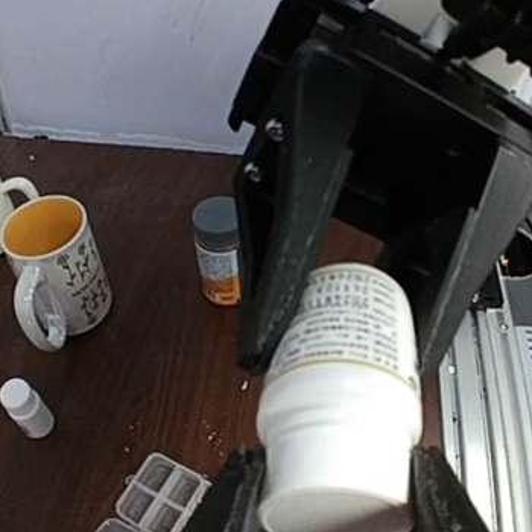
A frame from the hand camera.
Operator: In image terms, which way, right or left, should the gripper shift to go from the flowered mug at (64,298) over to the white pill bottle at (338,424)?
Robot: Right
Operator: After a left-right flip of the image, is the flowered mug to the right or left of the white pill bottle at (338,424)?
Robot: Right
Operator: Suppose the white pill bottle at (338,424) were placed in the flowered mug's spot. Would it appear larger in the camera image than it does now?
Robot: No
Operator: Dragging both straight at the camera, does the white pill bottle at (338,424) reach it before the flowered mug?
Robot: Yes
